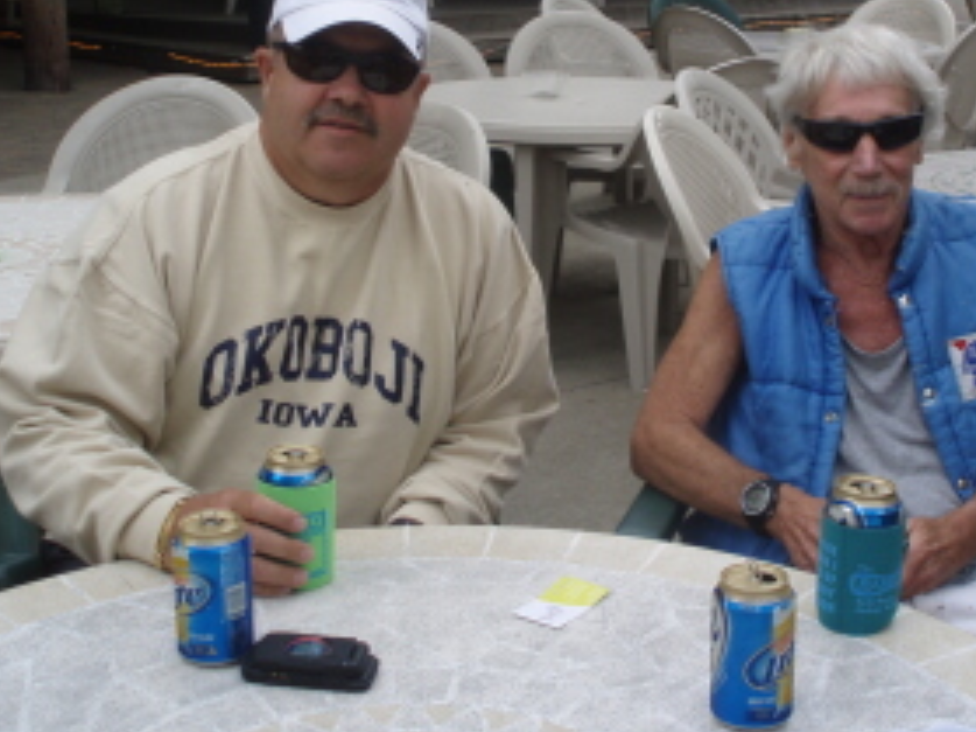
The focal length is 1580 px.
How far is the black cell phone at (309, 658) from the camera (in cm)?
146.4
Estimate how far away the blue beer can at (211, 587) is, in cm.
147.1
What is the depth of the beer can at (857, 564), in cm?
156.1
